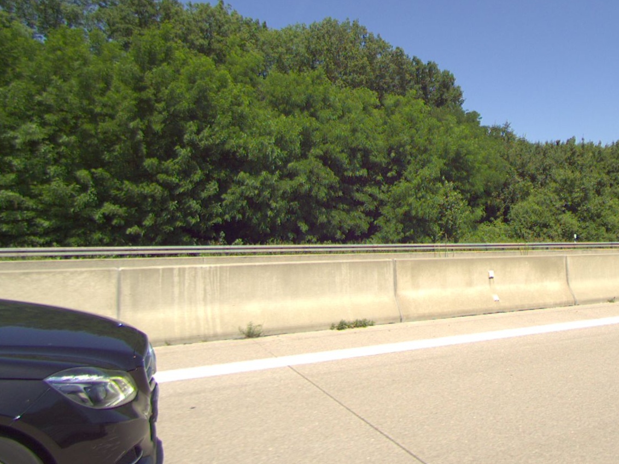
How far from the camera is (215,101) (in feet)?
95.7

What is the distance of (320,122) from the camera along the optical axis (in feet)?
109

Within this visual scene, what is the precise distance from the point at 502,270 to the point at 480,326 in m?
1.88

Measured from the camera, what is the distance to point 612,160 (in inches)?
1907

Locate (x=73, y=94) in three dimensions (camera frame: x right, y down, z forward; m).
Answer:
(-10.63, -6.05, 26.07)

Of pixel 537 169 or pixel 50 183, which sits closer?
pixel 50 183

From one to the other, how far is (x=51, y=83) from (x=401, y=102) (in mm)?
23804

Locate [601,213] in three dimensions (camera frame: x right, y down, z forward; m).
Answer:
(24.51, -1.44, 42.41)

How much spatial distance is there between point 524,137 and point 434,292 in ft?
224

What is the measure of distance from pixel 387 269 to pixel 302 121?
2570cm

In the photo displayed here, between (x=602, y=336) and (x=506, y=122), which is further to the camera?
(x=506, y=122)

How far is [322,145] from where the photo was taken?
105 ft

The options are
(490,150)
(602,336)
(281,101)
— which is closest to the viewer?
(602,336)

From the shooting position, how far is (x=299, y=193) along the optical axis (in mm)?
32625

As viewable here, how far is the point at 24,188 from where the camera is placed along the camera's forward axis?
2605cm

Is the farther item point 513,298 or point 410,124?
point 410,124

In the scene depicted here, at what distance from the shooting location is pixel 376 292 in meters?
7.39

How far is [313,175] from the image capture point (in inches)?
1238

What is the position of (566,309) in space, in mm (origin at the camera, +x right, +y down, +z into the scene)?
(3955, 1151, 7911)

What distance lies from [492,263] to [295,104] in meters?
29.7

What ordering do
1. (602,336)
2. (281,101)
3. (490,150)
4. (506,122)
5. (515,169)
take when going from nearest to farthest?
(602,336) < (281,101) < (490,150) < (515,169) < (506,122)

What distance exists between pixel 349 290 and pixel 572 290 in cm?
423

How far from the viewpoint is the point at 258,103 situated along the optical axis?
116 ft
